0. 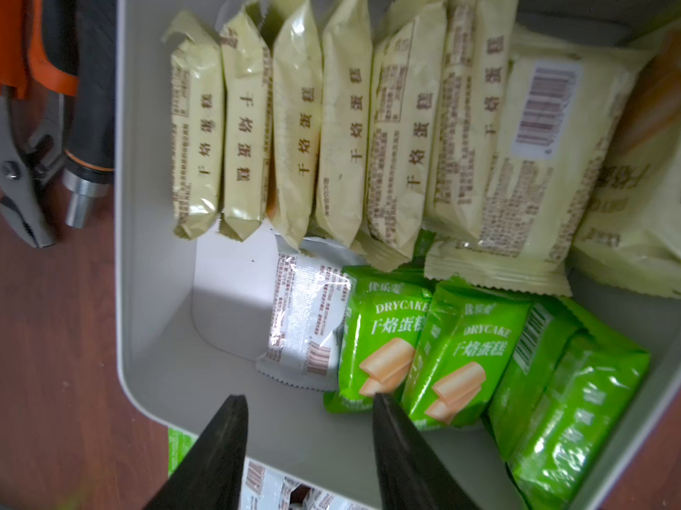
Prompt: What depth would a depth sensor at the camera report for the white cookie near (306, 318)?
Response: 15.9 centimetres, roughly.

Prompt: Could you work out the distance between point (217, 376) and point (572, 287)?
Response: approx 17.3 centimetres

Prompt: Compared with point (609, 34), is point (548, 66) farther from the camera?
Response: No

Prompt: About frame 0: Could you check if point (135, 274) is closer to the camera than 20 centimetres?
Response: Yes

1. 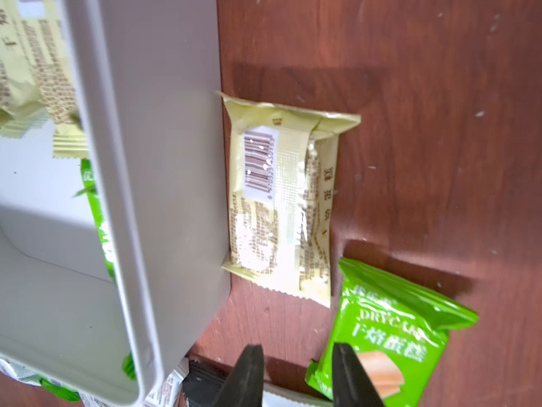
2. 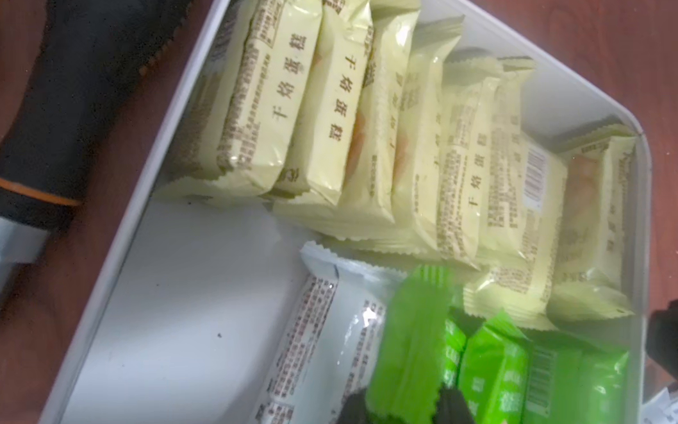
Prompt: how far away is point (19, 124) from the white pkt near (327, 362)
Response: Roughly 12.5 centimetres.

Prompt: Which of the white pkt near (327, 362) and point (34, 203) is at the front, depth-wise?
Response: Point (34, 203) is nearer the lens.

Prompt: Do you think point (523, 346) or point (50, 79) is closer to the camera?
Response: That would be point (50, 79).

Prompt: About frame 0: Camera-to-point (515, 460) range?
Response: It's about 11.9 centimetres away.

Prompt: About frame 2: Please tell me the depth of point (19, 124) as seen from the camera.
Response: About 13.7 centimetres.

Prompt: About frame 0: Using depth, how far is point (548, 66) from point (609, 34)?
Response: roughly 5.2 centimetres

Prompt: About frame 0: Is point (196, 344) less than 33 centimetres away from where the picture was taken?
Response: Yes

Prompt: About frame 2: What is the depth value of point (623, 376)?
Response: Roughly 14.8 centimetres.

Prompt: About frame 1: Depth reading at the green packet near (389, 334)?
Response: About 10.8 centimetres from the camera.

